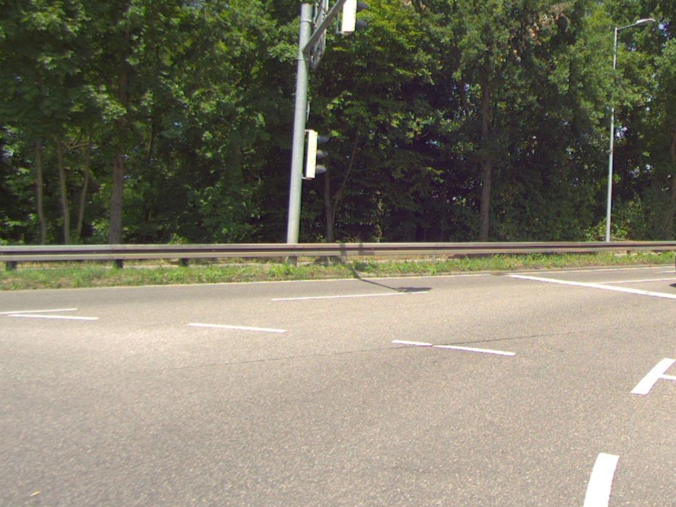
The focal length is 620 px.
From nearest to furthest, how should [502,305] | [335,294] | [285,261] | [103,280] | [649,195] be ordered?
[502,305], [335,294], [103,280], [285,261], [649,195]

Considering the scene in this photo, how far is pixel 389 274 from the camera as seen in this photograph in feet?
49.0

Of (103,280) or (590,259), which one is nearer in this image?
(103,280)

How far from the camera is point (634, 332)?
23.7ft

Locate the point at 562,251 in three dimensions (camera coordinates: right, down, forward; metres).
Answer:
(7.02, -0.03, 18.60)

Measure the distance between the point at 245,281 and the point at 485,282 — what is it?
200 inches

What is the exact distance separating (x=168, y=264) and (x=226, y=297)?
434 cm

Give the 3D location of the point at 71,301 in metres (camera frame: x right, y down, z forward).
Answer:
(-4.18, 0.71, 10.74)

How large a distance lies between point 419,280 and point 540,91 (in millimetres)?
11799

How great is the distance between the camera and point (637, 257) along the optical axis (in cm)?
1950

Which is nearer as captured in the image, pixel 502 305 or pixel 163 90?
pixel 502 305

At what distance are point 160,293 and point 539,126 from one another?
17.3 meters

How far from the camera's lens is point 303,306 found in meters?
9.57

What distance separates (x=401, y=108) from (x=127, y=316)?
1229cm

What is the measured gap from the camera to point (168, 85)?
17.2 m

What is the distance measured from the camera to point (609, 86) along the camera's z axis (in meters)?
19.1

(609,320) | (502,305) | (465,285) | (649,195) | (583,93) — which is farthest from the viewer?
(649,195)

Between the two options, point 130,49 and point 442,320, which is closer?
point 442,320

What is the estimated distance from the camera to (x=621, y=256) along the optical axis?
19.2 m

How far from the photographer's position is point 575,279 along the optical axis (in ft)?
43.1

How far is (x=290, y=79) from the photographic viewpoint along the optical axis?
18014mm

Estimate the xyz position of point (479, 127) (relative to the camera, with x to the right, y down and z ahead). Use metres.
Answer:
(4.96, -4.22, 21.05)

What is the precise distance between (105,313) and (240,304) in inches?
71.4
